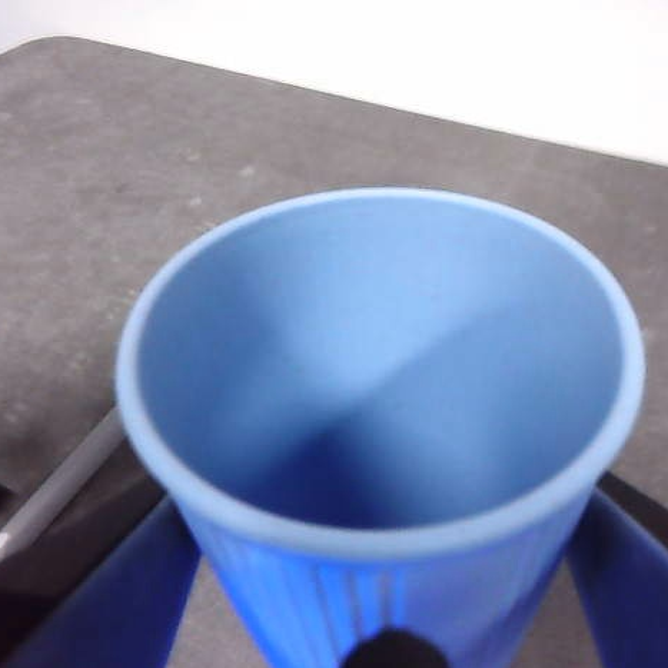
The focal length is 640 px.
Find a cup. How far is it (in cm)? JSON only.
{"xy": [381, 414], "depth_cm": 14.6}
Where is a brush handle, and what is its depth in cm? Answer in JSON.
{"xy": [52, 492], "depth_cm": 38.3}
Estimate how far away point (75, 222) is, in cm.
58.6
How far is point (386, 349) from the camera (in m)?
0.14
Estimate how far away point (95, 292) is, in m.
0.52
